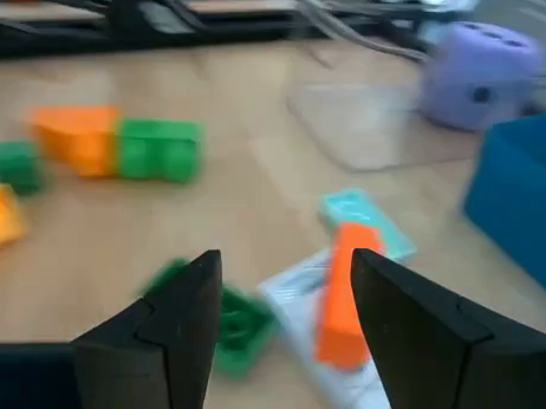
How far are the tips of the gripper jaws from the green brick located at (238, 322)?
9.0 centimetres

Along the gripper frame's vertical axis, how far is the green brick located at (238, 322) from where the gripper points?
down: 6.7 centimetres

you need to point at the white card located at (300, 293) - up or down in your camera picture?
down

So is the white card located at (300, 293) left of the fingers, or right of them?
right

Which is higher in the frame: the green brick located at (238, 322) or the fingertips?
the fingertips

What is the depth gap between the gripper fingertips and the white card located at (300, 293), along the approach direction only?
7.7 centimetres

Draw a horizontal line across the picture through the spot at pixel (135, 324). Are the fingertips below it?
no

